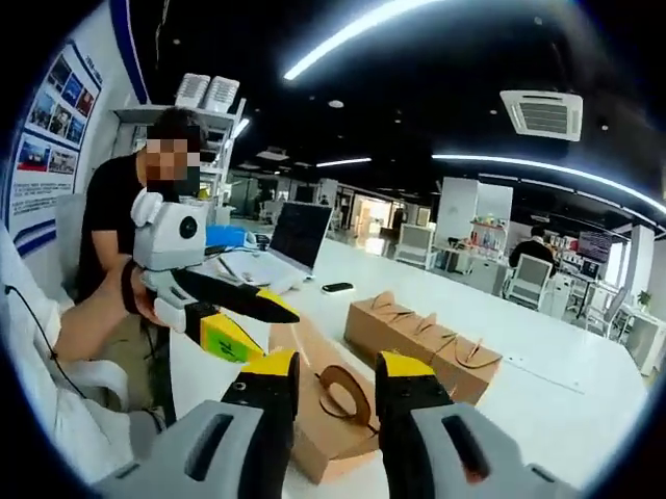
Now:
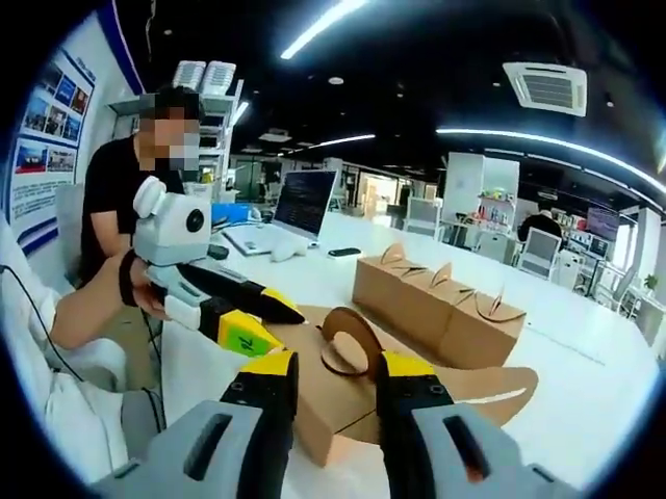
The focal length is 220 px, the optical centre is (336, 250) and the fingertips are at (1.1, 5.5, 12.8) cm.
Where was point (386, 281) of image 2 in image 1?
[375, 326]
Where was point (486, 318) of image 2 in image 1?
[463, 365]
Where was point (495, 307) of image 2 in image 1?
[473, 352]
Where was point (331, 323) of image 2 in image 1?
[327, 376]
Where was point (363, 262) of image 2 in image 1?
[355, 306]
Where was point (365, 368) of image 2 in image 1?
[354, 412]
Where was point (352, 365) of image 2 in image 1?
[344, 409]
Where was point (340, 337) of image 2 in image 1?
[335, 387]
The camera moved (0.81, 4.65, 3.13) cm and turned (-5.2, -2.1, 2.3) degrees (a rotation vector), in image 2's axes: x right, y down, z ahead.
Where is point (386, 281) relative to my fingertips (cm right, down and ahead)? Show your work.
Same point in image 1: (375, 326)
Lens distortion: too large to triangulate
Depth by eye ≈ 33.6 cm
Right of the camera ≈ 7.8 cm
Down from the camera ≈ 4.8 cm
From the fingertips = (right, down, depth) − fingertips = (7.8, 4.8, 33.6) − (1.1, 5.5, 12.8) = (6.7, -0.7, 20.8) cm
Between the fingers? no
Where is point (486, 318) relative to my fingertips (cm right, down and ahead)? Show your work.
Same point in image 1: (463, 365)
Lens distortion: too large to triangulate
Depth by eye ≈ 20.7 cm
Right of the camera ≈ 17.7 cm
Down from the camera ≈ 8.1 cm
From the fingertips = (right, down, depth) − fingertips = (17.7, 8.1, 20.7) − (1.1, 5.5, 12.8) = (16.6, 2.6, 7.9) cm
Between the fingers? no
